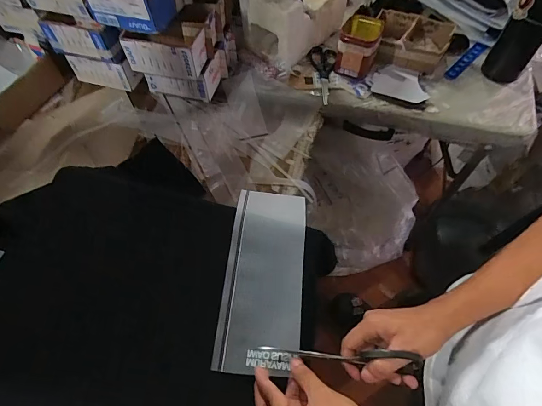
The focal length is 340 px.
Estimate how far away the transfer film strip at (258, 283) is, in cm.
49.2
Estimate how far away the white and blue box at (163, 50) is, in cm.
71.2
